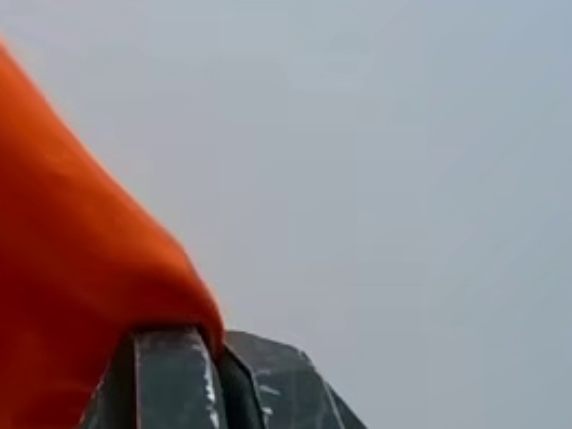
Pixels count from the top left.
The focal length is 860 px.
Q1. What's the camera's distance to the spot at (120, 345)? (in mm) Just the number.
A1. 77

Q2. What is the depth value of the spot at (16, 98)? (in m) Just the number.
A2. 0.086

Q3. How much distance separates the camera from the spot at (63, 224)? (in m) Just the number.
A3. 0.084

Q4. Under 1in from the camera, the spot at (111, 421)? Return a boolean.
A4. False

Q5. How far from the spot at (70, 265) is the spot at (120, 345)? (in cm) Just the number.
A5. 1.2

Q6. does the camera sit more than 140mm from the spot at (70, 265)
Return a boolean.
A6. False

